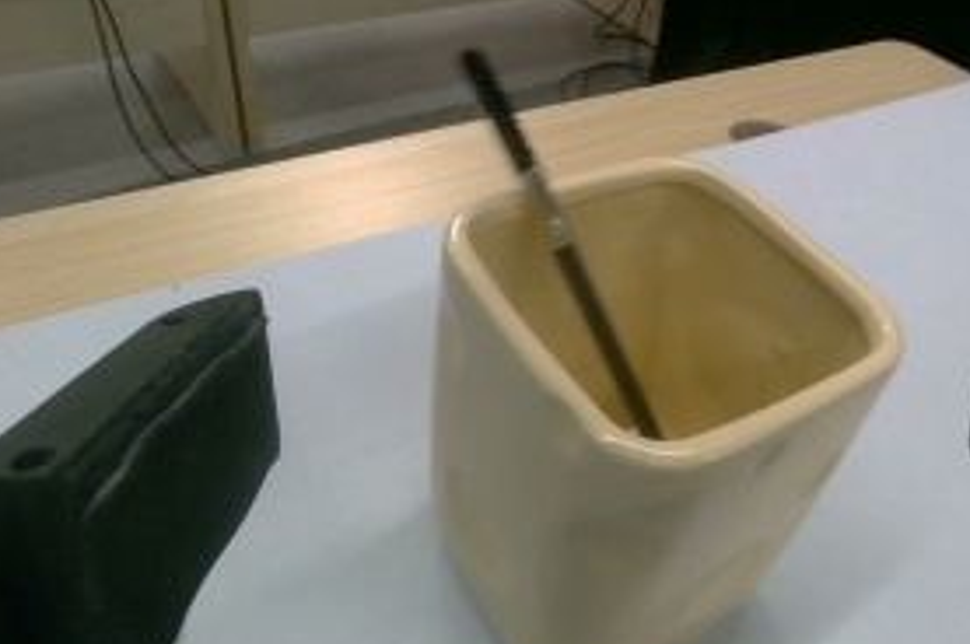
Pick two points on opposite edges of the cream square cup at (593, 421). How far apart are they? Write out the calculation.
Actual size: about 12.4 cm
Edge pixels: (477, 596), (745, 194)
Size in the image = sqrt((745 - 477)^2 + (596 - 194)^2) = 483 px
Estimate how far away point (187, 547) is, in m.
0.07
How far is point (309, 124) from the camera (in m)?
1.55
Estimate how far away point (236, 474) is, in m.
0.08
